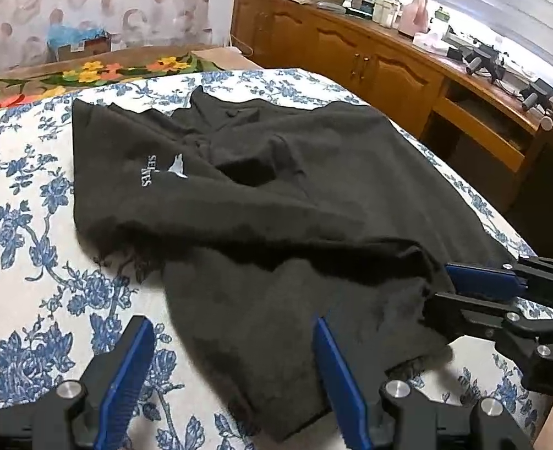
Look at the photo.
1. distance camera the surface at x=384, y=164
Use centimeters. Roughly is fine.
about 29 centimeters
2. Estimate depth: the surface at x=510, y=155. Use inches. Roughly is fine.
about 37 inches
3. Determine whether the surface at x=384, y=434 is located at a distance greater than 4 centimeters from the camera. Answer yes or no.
yes
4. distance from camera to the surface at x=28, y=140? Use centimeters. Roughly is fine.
about 23 centimeters
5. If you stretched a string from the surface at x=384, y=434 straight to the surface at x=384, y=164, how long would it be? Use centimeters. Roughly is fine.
about 25 centimeters
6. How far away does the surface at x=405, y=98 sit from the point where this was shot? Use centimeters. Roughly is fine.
about 124 centimeters
